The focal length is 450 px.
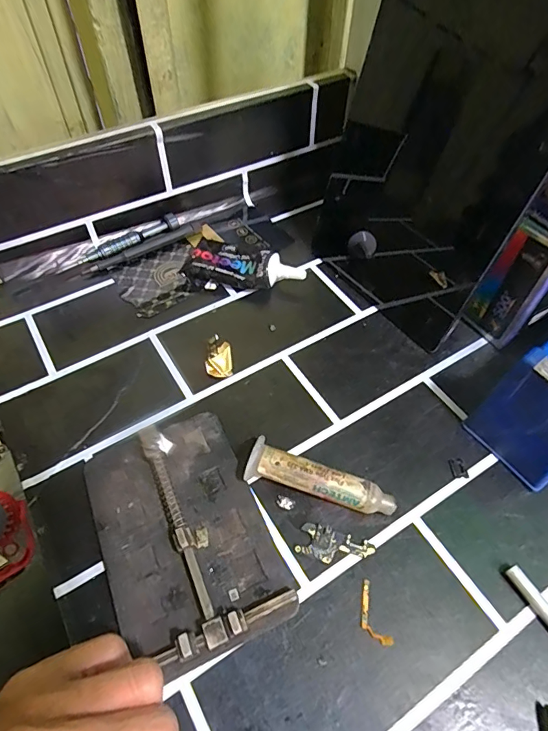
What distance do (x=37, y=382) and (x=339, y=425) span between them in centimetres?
21.4

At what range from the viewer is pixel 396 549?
26.2 centimetres

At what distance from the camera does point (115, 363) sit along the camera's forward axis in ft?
1.10

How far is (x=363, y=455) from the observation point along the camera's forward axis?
295 mm

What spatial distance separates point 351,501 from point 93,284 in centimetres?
27.0

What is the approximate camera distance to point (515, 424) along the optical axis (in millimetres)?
272

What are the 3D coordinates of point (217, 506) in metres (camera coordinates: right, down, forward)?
(-0.033, 0.082, 0.266)

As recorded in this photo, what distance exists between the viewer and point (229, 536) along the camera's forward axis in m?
0.26

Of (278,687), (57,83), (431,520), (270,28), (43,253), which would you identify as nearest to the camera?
(278,687)

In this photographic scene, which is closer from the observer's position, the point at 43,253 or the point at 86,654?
the point at 86,654

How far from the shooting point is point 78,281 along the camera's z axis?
1.243 ft

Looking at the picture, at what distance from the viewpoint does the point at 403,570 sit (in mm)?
255

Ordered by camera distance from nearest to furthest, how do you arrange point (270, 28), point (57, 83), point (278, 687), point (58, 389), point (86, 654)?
1. point (86, 654)
2. point (278, 687)
3. point (58, 389)
4. point (270, 28)
5. point (57, 83)

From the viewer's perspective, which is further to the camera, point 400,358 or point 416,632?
point 400,358

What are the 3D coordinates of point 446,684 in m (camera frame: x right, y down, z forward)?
(0.084, 0.155, 0.225)

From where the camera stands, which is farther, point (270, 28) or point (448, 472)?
point (270, 28)

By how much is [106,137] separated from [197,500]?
0.28 meters

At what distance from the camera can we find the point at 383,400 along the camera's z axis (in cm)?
31.9

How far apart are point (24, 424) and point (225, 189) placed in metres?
0.27

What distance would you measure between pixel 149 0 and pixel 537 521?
738 millimetres

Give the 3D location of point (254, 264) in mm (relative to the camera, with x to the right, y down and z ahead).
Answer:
(-17, -84, 374)

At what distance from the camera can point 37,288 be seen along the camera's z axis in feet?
1.23

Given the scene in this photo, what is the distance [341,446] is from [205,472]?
0.293 feet
